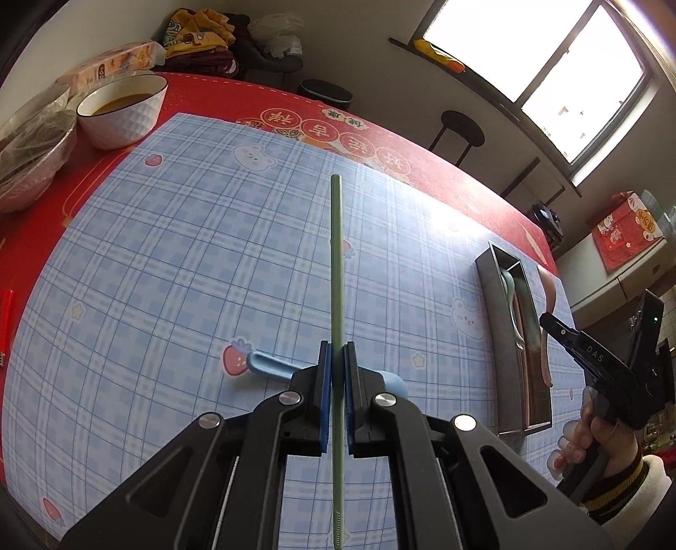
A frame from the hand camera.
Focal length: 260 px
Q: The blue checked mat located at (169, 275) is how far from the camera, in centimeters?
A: 19.6 centimeters.
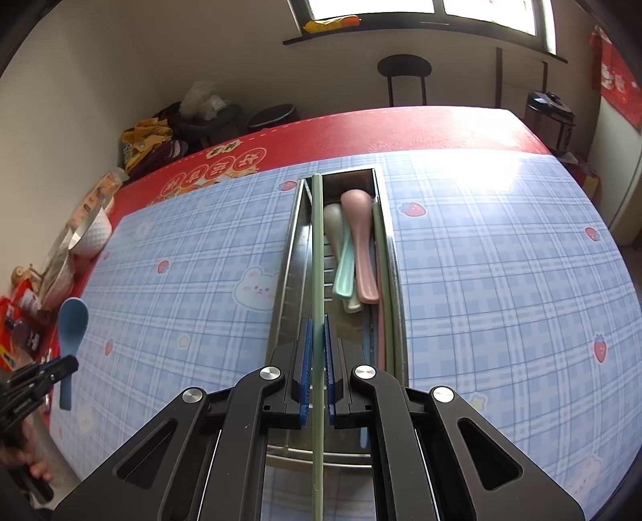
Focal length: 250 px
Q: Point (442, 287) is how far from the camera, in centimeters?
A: 20.0 centimeters.
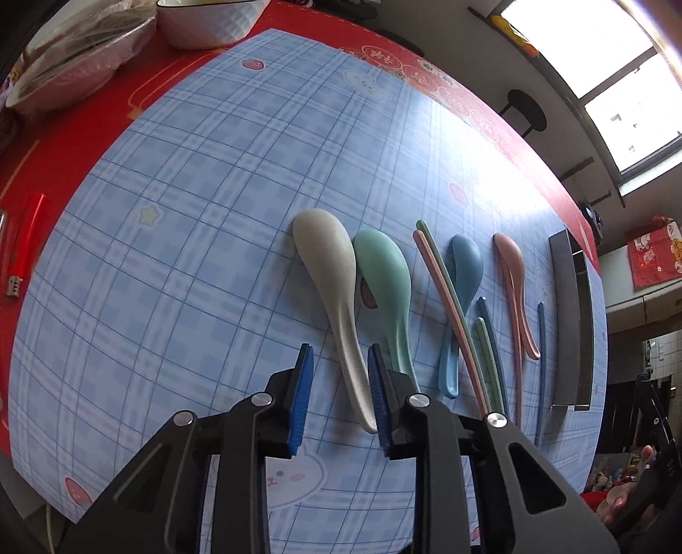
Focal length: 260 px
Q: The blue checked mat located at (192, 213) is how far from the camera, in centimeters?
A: 14.5 centimeters.
